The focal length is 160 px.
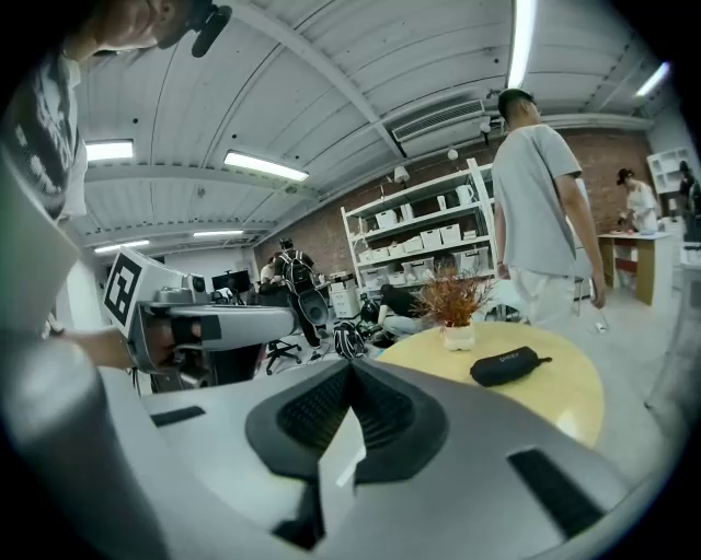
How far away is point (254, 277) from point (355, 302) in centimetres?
411.5

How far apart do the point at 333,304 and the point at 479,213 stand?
3002 millimetres

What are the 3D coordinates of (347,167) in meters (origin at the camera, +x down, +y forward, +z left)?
(-2.088, 2.830, 0.034)

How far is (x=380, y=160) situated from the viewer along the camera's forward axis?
2723 millimetres

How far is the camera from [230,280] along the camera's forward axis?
4593 mm

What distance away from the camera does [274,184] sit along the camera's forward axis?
2579 millimetres

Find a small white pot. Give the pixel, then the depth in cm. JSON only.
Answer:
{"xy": [459, 338], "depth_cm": 40.7}

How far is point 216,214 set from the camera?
9.966 ft

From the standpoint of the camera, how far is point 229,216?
332.6 cm

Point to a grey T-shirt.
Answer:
(537, 198)

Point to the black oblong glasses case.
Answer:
(509,366)

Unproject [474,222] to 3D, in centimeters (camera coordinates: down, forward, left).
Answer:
(-84.2, 213.8, -194.3)

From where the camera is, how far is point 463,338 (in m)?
0.401

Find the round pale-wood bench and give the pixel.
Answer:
(553, 399)

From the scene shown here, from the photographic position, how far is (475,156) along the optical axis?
6.140 ft

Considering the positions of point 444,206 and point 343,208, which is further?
point 343,208

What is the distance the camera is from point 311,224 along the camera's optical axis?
3.933 meters

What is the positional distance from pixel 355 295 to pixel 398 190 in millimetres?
2127

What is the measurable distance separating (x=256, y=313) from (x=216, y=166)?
116.80 inches

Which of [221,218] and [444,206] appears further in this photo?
[221,218]

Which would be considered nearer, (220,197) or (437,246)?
(437,246)
